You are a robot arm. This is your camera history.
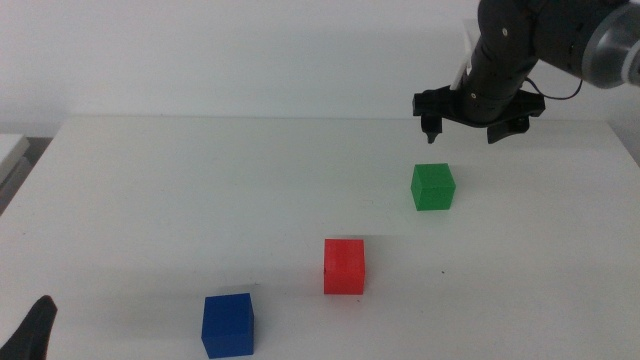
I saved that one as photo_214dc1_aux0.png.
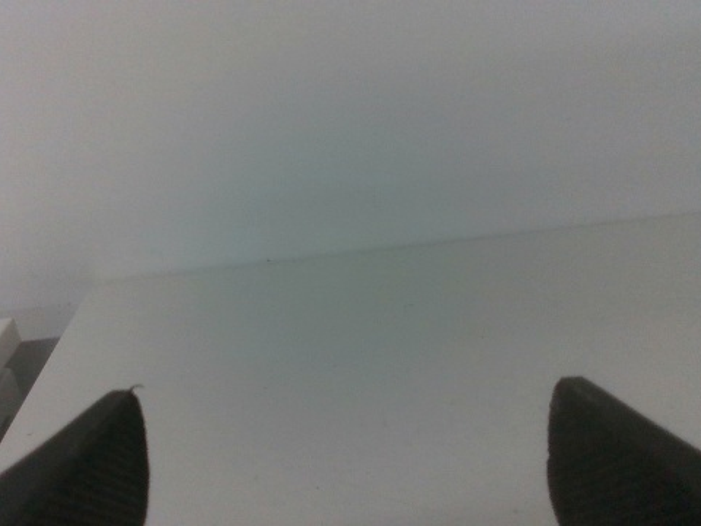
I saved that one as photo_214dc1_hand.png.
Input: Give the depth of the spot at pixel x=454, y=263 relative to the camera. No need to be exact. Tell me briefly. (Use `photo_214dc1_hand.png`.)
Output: 0.60 metres or so.
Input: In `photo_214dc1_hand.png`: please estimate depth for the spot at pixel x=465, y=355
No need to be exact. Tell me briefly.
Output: 0.47 metres or so.
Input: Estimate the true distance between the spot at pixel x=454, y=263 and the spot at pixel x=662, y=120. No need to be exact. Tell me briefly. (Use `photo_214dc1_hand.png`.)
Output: The distance is about 0.23 metres.
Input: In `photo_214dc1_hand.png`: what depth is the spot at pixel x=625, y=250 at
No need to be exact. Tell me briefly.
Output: I'd estimate 0.60 metres.
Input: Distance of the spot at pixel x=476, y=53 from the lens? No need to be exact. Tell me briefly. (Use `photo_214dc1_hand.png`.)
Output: Roughly 0.57 metres.
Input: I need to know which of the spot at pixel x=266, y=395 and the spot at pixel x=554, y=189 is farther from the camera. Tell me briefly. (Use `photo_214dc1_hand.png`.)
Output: That would be the spot at pixel x=554, y=189.
